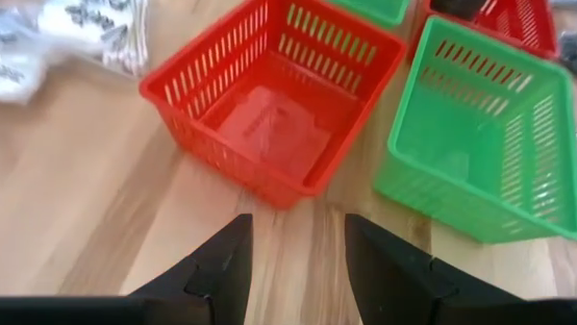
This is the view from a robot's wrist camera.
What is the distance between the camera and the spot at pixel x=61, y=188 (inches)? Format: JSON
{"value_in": 7.8}

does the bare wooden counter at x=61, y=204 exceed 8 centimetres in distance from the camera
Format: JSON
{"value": true}

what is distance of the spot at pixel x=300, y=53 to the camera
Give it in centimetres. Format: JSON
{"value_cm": 28.5}

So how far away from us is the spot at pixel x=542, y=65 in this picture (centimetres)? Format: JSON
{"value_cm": 26.5}

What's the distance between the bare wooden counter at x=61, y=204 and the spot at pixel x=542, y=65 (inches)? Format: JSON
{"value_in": 13.7}

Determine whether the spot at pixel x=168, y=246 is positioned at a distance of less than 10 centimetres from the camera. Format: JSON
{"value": false}

